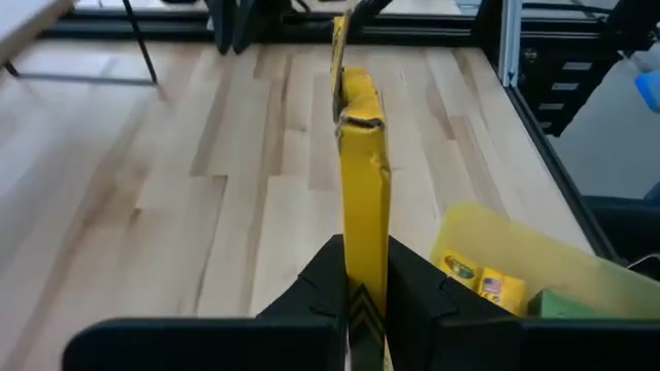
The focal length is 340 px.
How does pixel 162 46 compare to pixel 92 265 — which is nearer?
pixel 92 265

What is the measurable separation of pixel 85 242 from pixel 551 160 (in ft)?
1.649

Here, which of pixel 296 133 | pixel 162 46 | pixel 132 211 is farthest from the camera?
pixel 162 46

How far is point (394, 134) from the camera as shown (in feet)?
1.354

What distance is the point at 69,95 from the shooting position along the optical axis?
17.49 inches

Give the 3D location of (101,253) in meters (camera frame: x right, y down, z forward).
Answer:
(-0.212, 0.059, 0.302)

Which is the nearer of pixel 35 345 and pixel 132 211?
pixel 35 345

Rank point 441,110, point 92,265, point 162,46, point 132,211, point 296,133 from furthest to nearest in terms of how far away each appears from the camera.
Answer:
point 162,46, point 441,110, point 296,133, point 132,211, point 92,265

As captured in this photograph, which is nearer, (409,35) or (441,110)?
(441,110)

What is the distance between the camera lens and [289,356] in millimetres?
36

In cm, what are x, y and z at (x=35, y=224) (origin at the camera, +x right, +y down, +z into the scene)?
(-28.7, 3.4, 31.9)

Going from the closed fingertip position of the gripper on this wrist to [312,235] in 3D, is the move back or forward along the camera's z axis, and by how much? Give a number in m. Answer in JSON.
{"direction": "forward", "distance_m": 0.211}

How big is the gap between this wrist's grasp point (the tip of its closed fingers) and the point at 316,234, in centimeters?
21.5

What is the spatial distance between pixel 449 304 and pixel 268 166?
1.079 feet

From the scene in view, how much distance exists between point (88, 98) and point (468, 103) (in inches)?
20.23

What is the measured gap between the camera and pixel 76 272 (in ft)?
0.952

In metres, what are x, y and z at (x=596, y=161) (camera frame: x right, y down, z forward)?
(1.268, -0.132, 1.588)

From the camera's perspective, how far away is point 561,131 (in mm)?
676

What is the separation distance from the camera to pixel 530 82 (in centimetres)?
59.3

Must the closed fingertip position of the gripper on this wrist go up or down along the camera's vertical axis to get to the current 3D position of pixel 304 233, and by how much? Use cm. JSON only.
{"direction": "down", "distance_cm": 2.4}

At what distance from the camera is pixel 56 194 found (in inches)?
13.47

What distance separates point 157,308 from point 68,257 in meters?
0.105

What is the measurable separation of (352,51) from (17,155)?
0.458m

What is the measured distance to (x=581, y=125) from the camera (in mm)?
1754

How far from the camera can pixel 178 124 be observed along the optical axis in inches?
16.36

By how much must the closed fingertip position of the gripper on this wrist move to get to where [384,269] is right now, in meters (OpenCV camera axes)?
(0.002, -0.001, -0.033)

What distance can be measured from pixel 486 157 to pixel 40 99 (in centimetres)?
57.5
